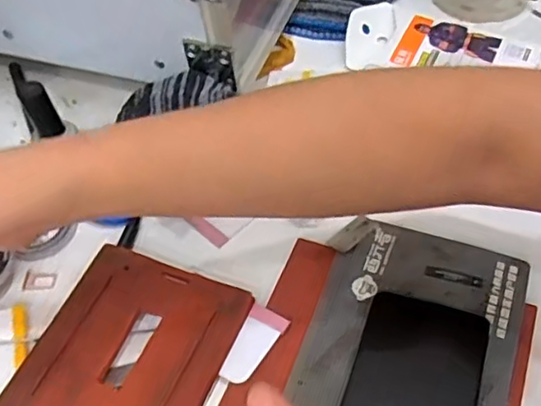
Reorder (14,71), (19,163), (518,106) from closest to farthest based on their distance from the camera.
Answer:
(518,106)
(19,163)
(14,71)

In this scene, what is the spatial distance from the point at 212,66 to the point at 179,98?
3.5 centimetres

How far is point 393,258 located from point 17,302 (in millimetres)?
249

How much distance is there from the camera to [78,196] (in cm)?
30.4

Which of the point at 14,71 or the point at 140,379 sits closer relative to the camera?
the point at 140,379

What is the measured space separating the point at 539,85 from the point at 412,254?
159mm

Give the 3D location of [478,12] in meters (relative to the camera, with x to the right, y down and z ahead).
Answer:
(0.204, -0.186, 0.567)

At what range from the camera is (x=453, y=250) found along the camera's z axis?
40.5 cm

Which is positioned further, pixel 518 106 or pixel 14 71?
pixel 14 71

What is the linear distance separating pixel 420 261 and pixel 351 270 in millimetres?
48

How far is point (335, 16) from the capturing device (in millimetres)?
579

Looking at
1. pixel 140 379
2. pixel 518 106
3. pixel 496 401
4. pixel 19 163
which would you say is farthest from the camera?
pixel 140 379

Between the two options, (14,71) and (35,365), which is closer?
(35,365)

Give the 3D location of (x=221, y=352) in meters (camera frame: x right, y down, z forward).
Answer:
(-0.028, 0.092, 0.372)

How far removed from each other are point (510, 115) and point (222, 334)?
215 millimetres

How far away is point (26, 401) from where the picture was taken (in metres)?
0.367

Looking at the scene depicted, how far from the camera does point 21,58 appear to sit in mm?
547

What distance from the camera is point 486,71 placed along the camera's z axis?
300 millimetres

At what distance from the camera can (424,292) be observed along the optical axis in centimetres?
37.8

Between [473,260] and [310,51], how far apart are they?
257 mm

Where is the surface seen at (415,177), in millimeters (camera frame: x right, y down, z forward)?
(75, -13, 301)

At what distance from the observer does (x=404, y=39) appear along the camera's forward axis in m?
0.544

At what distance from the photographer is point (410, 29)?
1.811ft
